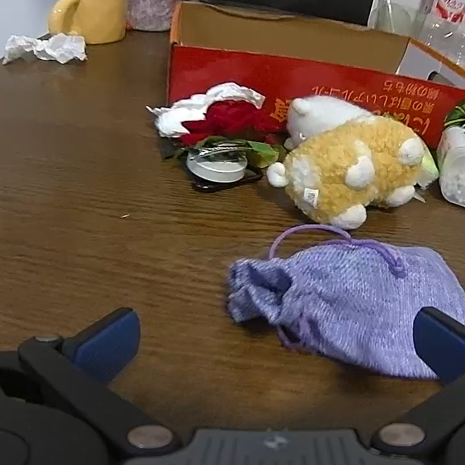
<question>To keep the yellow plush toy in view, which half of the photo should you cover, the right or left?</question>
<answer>Left.</answer>
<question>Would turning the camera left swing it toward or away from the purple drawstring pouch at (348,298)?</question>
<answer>Away from.</answer>
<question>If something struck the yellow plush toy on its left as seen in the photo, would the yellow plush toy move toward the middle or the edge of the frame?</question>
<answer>The edge.</answer>
